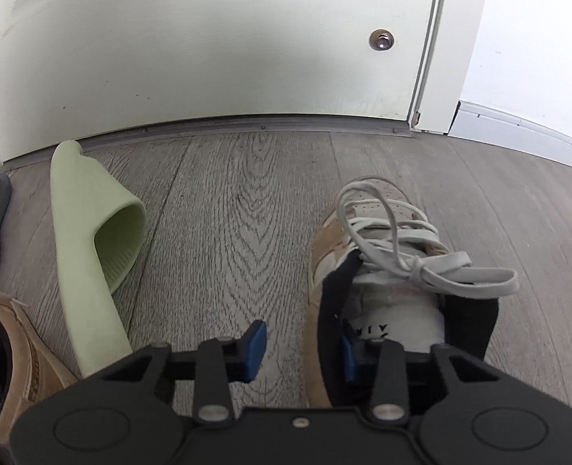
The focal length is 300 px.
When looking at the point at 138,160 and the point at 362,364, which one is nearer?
the point at 362,364

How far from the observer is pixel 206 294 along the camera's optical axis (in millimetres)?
233

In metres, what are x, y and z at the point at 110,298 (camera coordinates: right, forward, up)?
(-0.098, 0.139, -0.034)

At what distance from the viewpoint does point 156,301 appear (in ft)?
0.742

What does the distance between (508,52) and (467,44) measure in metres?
0.085

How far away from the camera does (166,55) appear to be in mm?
327

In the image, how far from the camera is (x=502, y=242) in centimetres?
26.9

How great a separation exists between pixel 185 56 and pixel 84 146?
0.786 ft

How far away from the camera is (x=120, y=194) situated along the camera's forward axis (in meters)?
0.210

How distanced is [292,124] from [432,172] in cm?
20.8

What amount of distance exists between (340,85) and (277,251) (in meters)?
0.262

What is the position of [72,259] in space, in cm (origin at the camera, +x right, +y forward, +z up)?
(-12.7, 14.1, -1.3)

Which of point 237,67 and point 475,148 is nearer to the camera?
point 237,67

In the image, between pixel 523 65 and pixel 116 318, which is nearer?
pixel 116 318

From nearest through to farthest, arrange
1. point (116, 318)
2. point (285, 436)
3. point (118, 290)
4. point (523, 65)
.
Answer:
point (285, 436) < point (116, 318) < point (118, 290) < point (523, 65)

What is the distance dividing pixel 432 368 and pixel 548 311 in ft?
0.845

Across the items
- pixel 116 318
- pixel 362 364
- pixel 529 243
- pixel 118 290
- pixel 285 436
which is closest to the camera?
pixel 285 436

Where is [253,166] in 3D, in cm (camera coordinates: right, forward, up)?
(-4.0, 35.1, 8.0)

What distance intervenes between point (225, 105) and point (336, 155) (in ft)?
0.580

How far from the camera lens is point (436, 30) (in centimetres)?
29.2

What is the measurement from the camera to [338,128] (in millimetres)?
411

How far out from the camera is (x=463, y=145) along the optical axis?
0.403 meters

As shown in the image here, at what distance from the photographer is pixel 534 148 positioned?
0.400 metres
